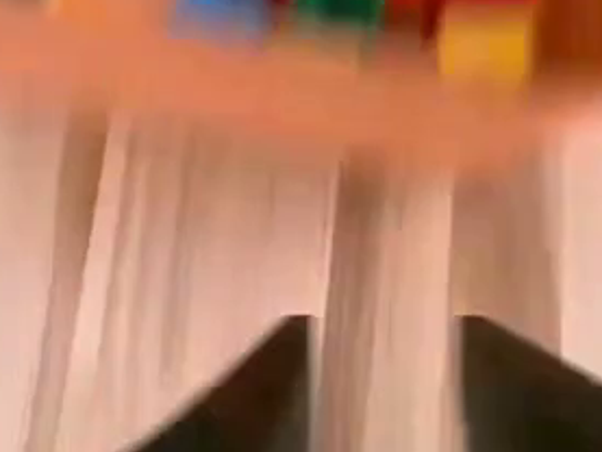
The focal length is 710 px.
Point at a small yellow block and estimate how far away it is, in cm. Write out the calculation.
Position in the image: (485, 38)
Opposite edges: (437, 43), (535, 43)
Size in pixels = 535 - 437 = 98 px
True size: about 3.5 cm
Distance from the camera = focal length * true size / size in pixels = 710 * 3.5 / 98 = 25.4 cm
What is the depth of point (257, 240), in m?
0.26
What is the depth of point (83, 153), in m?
0.26
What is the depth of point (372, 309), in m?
0.26
